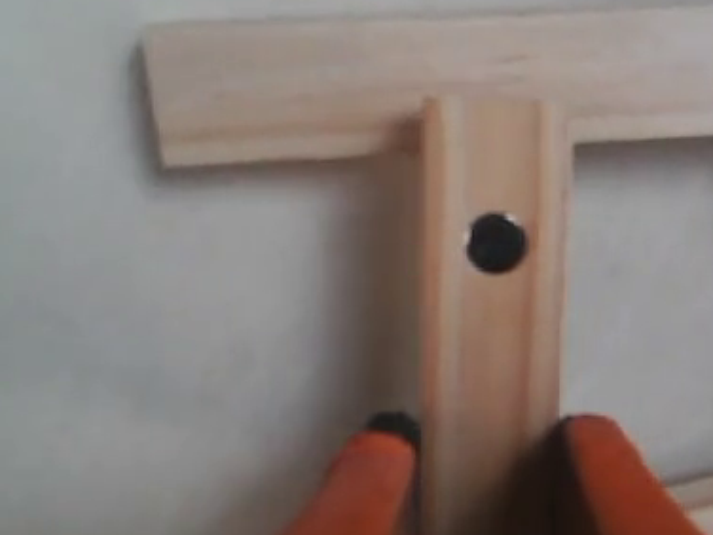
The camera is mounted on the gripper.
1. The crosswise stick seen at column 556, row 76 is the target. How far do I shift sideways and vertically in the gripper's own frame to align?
right by 0.3 in, up by 1.9 in
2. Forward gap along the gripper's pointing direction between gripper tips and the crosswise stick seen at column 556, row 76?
0.8 in
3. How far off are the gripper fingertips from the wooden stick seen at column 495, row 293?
1.1 in
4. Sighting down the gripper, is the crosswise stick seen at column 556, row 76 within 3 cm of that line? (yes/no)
no
